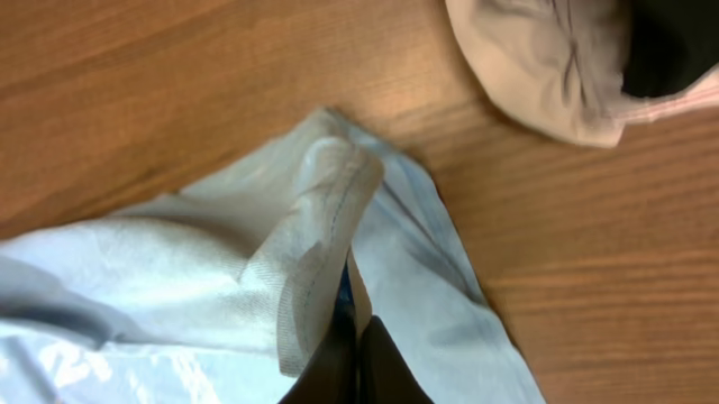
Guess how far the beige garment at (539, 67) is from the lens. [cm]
18.0
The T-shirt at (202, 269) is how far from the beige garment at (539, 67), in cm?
24.9
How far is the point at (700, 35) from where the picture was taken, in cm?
11.4
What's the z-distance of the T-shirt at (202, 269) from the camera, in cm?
26.4
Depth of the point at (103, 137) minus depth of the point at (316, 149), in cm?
4.4
